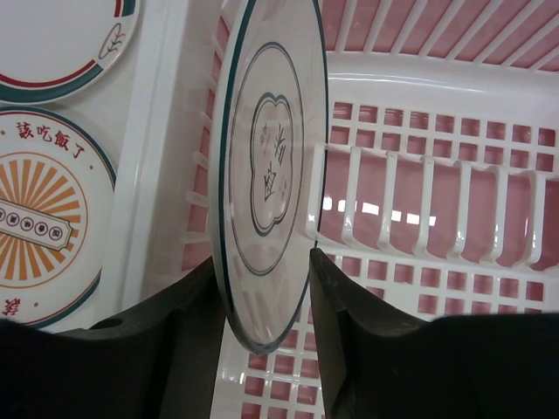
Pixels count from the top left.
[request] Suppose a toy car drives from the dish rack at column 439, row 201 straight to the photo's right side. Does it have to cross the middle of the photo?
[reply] No.
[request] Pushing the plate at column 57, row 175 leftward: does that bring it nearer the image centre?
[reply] No.
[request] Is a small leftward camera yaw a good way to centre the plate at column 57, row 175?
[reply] Yes.
